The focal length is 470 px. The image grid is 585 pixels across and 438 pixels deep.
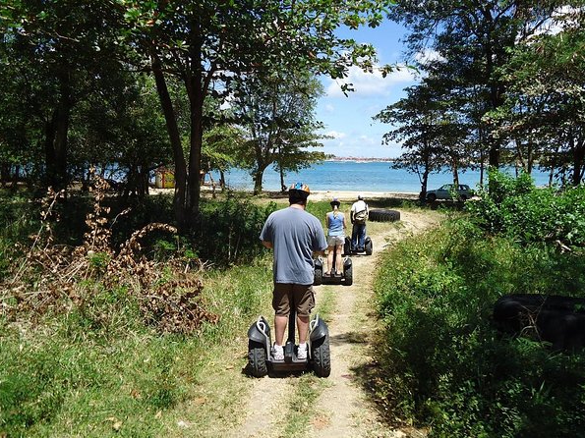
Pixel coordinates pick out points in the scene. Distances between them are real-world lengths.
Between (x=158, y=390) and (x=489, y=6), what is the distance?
2404 cm

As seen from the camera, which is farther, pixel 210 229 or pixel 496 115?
pixel 496 115

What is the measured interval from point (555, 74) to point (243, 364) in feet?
32.2

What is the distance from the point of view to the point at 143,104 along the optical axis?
53.4ft

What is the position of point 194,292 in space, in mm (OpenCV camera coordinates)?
(-1334, 994, 6340)

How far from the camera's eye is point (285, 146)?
3456 centimetres

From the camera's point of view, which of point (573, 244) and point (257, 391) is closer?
point (257, 391)

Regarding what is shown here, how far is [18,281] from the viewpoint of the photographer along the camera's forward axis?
19.9 ft

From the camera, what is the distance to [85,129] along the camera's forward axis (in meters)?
16.0

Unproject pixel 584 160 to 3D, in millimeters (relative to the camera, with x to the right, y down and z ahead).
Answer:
(13022, -2609, 20828)

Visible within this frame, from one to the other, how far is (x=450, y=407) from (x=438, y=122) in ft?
87.6

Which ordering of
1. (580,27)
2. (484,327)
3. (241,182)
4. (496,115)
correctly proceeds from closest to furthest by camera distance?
(484,327) → (580,27) → (496,115) → (241,182)

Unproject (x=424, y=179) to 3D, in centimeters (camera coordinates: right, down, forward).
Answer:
(846, -256, 3000)

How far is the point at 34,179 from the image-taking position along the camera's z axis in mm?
14086

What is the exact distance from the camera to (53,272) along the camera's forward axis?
20.1ft

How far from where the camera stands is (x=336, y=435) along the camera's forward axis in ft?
13.2

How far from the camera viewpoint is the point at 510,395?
3.78 m

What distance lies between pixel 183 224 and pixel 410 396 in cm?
837

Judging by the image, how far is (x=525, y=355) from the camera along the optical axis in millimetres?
4074

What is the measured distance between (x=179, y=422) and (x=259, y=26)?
22.5 ft

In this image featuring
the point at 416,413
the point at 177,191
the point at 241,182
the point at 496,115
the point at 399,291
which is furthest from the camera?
the point at 241,182

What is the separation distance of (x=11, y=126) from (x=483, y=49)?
20.9 meters

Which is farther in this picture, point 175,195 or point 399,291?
point 175,195
